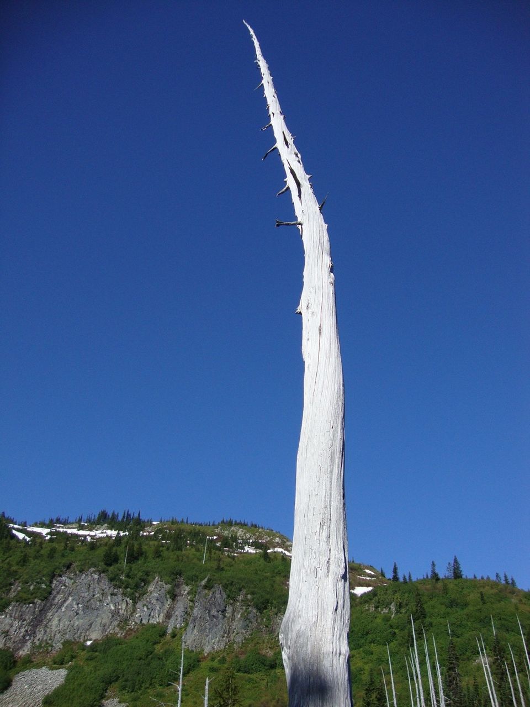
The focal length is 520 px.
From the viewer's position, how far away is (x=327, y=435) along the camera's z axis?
3061 millimetres

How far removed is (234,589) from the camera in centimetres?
7769

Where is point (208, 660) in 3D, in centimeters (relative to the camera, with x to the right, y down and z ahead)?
(-691, 3787, 6362)

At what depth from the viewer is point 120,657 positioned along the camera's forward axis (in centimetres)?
6188

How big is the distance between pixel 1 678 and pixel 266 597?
35.1 meters

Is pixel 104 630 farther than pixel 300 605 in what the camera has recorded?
Yes

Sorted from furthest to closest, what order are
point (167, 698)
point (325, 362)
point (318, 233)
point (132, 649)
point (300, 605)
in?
1. point (132, 649)
2. point (167, 698)
3. point (318, 233)
4. point (325, 362)
5. point (300, 605)

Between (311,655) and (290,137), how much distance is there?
13.5 ft

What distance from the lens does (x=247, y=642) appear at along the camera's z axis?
6919 centimetres

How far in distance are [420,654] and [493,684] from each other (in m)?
9.29

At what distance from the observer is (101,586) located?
257 ft

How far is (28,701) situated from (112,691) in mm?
8787

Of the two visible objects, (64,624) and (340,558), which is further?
(64,624)

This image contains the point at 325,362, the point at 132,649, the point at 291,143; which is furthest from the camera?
the point at 132,649

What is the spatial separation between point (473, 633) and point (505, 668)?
1277cm

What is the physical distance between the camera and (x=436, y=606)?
71.1 metres

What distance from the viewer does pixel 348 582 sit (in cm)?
286

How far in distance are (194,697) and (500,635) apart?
34957 mm

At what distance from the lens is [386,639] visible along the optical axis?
6400 centimetres

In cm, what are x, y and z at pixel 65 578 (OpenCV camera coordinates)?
(-3055, 3443, 7900)

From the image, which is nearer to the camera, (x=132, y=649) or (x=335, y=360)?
(x=335, y=360)

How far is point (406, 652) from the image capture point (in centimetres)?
5897

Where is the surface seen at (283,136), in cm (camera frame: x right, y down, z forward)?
(17, -203, 484)
